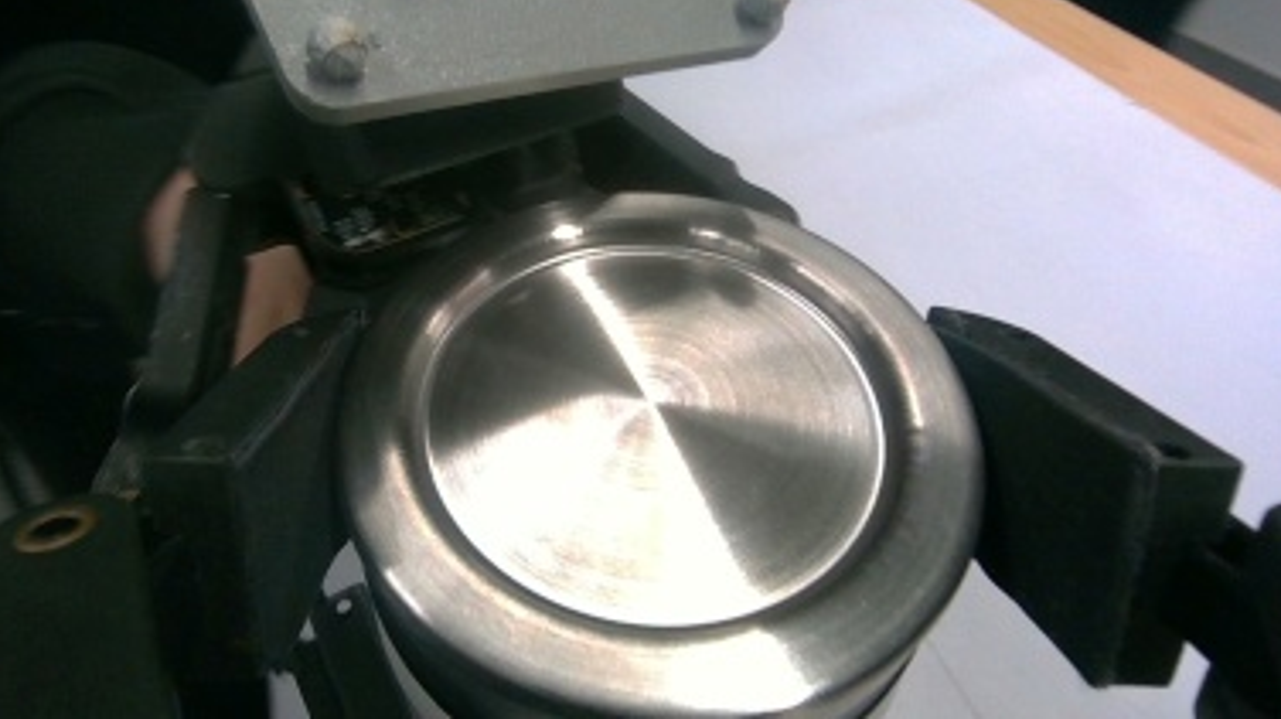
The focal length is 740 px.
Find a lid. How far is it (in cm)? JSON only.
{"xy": [659, 448], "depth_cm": 7.2}
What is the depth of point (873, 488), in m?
0.069
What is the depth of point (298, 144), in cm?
11.6
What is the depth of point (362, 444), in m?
0.072
